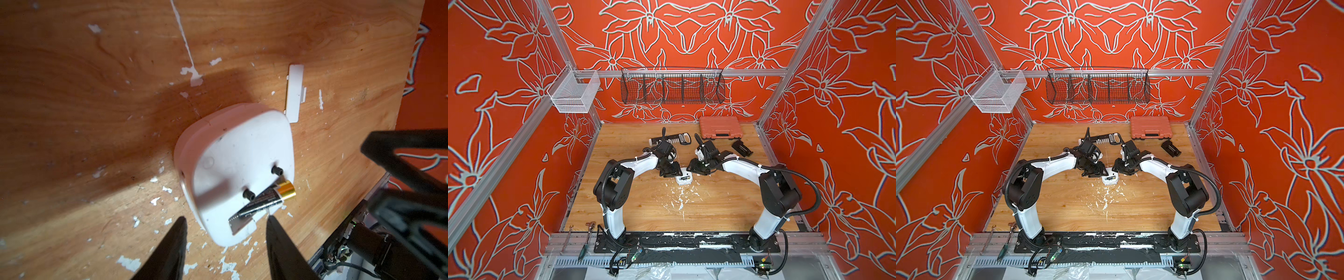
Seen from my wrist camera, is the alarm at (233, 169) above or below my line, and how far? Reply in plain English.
Looking through the wrist camera, the vertical separation between the gripper's forward line and the alarm at (233, 169) is 1 in up.

